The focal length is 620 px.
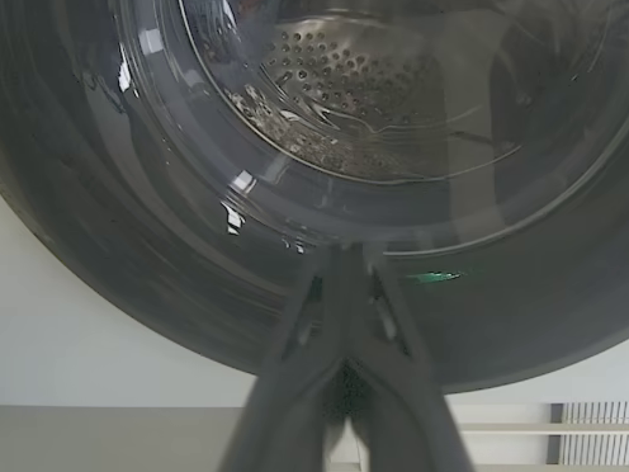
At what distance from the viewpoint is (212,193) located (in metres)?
0.402

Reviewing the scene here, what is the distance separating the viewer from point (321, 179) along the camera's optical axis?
0.408 m

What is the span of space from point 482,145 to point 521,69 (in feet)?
0.171

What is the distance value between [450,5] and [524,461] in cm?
156.1

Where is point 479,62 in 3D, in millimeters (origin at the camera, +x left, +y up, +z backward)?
(-97, 101, -349)

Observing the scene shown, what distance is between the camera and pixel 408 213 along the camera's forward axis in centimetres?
39.9

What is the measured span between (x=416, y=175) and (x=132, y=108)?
179mm

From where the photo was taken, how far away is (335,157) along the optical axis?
15.75 inches

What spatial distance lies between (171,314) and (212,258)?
4.8cm

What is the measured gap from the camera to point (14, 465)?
2.392ft

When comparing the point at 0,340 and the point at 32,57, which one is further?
the point at 0,340

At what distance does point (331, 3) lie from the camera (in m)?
0.348

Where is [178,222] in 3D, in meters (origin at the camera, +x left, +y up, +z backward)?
(0.084, 0.009, -0.395)

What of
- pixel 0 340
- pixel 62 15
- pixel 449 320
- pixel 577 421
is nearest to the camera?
pixel 62 15

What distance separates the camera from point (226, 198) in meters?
0.407

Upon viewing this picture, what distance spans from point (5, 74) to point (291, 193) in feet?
0.586

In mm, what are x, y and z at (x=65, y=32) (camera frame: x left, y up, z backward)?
(135, 111, -339)

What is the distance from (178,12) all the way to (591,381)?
1.252 feet

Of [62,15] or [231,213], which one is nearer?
[62,15]

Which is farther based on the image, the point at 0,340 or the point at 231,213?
the point at 0,340

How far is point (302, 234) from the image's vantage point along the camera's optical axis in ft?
1.340

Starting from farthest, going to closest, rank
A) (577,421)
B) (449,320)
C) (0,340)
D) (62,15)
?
(577,421) → (0,340) → (449,320) → (62,15)

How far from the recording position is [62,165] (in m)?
0.373
